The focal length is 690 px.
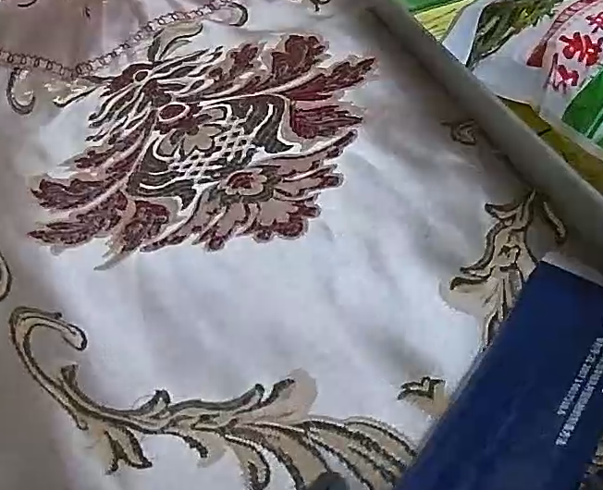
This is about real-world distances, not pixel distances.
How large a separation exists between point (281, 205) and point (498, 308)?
0.089 metres

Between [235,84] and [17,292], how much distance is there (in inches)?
5.76

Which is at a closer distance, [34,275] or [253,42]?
[34,275]

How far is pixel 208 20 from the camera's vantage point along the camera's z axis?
386 millimetres

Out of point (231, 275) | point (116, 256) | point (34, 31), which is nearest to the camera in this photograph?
point (231, 275)

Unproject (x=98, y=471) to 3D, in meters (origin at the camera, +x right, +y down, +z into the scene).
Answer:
(-0.056, 0.057, 0.170)

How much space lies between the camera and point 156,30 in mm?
392

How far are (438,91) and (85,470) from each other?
0.197m

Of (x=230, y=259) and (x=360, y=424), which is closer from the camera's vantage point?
(x=360, y=424)

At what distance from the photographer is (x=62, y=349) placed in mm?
212

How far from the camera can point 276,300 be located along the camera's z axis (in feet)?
0.698

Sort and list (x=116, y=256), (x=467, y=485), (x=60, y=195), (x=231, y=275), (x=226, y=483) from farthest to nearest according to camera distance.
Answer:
(x=60, y=195)
(x=116, y=256)
(x=231, y=275)
(x=226, y=483)
(x=467, y=485)

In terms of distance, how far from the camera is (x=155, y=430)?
0.186 m

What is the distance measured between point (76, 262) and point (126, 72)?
0.151 metres

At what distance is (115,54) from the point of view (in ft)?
1.259

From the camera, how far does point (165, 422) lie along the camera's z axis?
18.8 cm

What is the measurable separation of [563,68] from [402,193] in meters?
0.071

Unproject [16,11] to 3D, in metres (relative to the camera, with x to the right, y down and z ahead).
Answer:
(-0.155, -0.123, 0.325)

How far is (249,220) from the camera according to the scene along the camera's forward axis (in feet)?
0.796

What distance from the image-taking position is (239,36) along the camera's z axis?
35.9 centimetres

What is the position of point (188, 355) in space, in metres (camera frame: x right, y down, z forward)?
(-0.035, 0.032, 0.206)

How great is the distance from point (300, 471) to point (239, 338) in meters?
0.052
